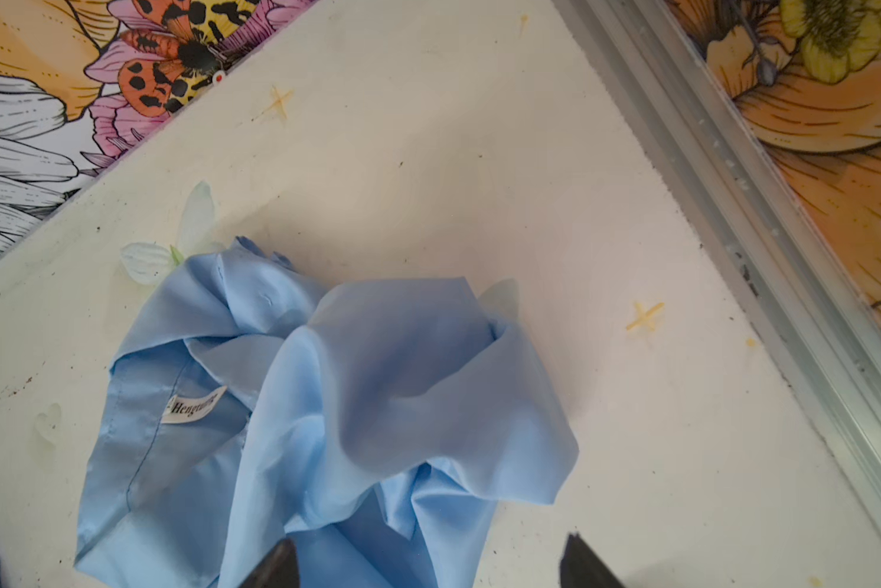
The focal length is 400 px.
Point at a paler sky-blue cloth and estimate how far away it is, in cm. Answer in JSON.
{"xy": [394, 501], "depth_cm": 21.2}
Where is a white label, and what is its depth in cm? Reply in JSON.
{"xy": [186, 410], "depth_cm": 20.8}
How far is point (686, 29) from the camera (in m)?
0.282
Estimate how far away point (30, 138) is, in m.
0.336
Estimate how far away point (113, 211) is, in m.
0.355
